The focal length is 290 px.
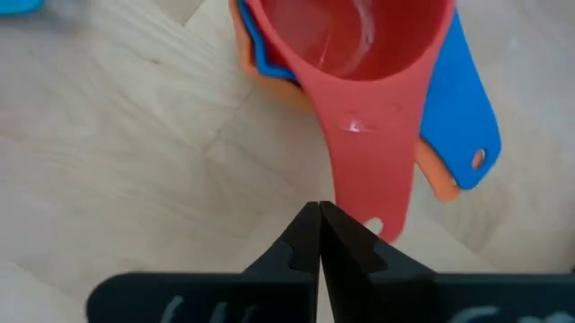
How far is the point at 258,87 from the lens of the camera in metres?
0.153

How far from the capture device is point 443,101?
120mm

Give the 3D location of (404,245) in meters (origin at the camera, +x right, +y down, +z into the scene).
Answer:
(0.069, 0.049, 0.173)

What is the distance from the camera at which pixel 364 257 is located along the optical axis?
0.064 meters

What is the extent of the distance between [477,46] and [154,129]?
0.630 ft

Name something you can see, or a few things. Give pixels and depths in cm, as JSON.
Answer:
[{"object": "red handle", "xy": [363, 170], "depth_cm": 10.6}]

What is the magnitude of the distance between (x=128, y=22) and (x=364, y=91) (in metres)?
0.119

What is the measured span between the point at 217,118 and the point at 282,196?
53 millimetres

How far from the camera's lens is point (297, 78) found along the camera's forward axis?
9.6cm

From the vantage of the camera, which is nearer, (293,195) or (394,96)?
(394,96)

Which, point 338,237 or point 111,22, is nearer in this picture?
point 338,237

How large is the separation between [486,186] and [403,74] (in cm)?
12.5

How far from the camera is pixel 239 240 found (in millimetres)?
155

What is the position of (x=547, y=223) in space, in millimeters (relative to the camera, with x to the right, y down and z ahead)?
(172, 41, 191)

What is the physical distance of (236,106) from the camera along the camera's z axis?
0.495 ft

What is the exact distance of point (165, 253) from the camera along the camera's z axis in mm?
148

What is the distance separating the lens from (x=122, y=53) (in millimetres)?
140

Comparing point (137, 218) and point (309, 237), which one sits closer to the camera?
point (309, 237)
